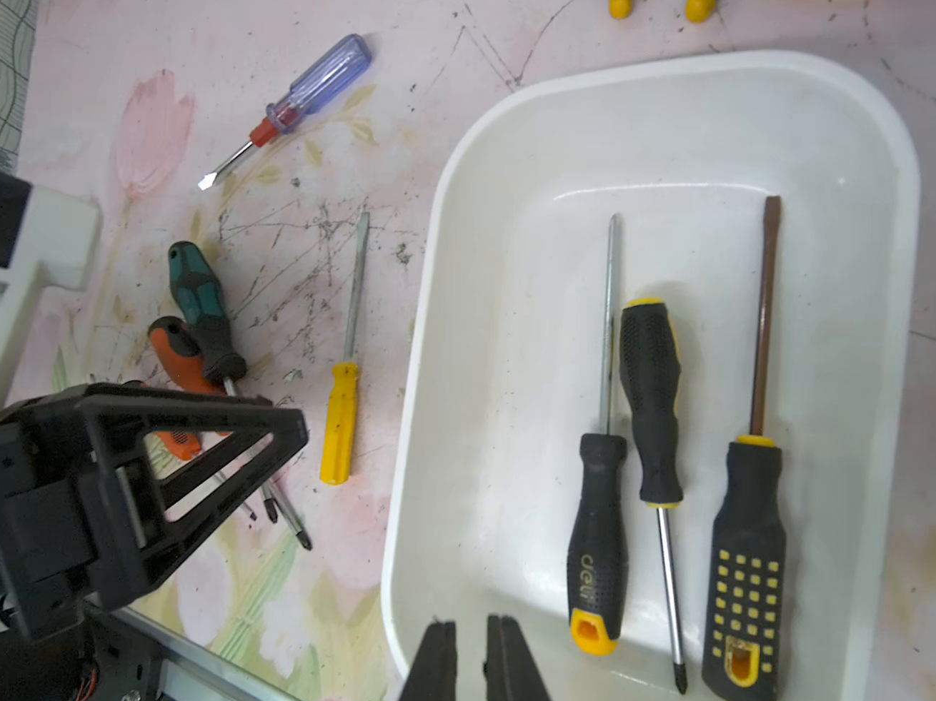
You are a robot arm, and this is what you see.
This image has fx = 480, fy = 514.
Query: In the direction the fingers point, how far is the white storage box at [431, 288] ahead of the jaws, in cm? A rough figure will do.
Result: 14
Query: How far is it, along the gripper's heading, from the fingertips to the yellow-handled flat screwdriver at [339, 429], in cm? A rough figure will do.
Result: 18
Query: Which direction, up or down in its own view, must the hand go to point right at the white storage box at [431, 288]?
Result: up
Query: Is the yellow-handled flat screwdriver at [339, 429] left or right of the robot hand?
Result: left
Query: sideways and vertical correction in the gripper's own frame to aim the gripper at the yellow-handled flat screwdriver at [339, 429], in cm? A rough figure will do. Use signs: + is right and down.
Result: (-8, 7)
